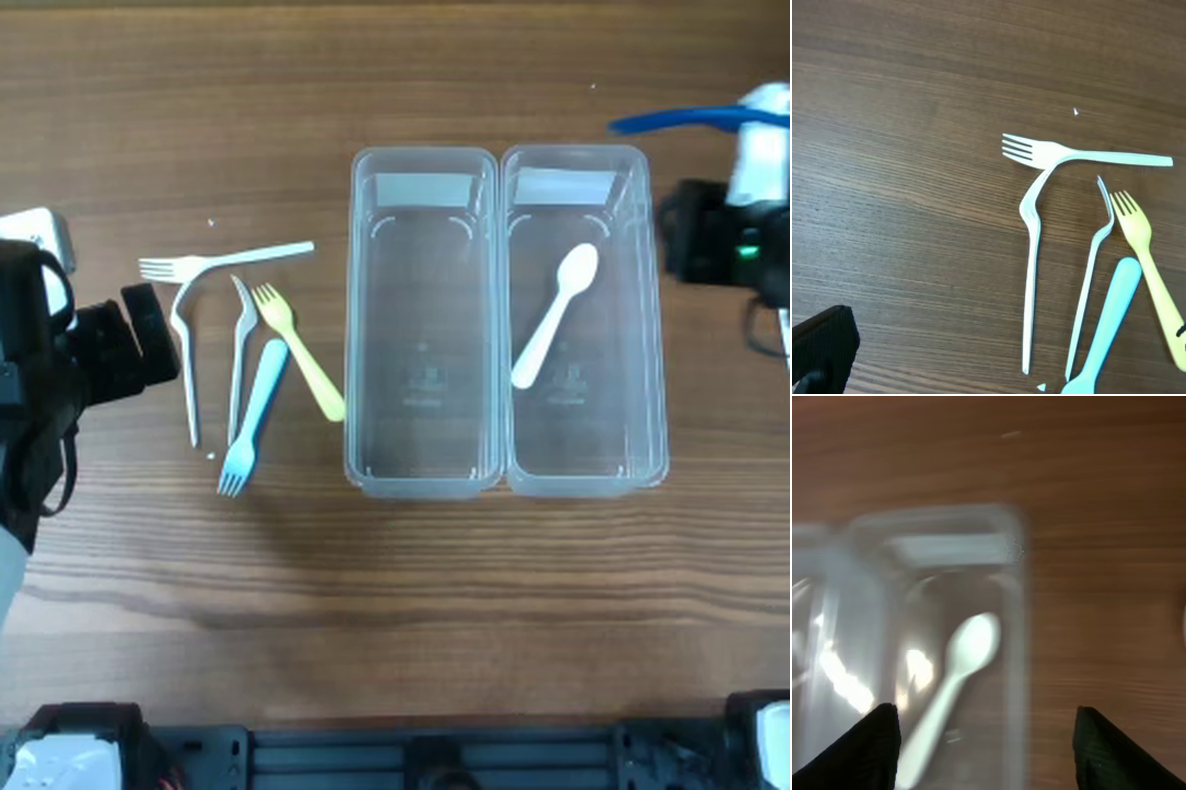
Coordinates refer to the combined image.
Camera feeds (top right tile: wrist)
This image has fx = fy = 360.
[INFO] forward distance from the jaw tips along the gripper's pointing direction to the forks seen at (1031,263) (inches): 6.8
